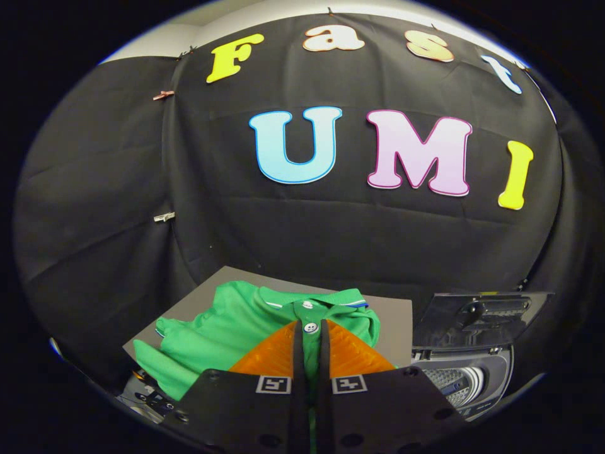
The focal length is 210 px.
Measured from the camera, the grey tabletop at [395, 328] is 249 mm away.
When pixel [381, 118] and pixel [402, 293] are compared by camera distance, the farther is pixel [402, 293].
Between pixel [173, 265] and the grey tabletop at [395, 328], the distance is 1178 mm.
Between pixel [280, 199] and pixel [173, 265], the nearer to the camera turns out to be pixel [280, 199].
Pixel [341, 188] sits 707 mm from the camera.
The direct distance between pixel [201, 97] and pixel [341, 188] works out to 846 mm.
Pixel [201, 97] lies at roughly 712 mm from the camera.
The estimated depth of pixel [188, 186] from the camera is 924 mm.
